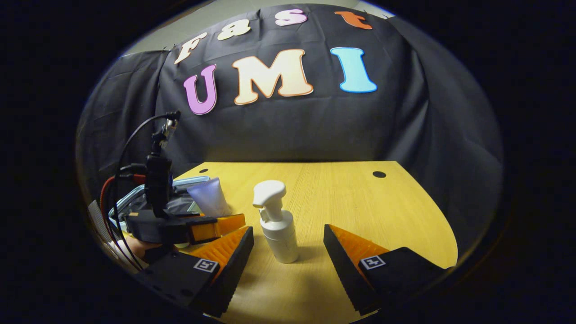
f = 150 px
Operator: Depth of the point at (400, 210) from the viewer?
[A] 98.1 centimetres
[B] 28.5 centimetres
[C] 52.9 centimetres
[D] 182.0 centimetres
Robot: B
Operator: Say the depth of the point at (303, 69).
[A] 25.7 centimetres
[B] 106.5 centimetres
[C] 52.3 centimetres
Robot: C
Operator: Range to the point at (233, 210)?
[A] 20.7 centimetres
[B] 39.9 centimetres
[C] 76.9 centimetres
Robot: B
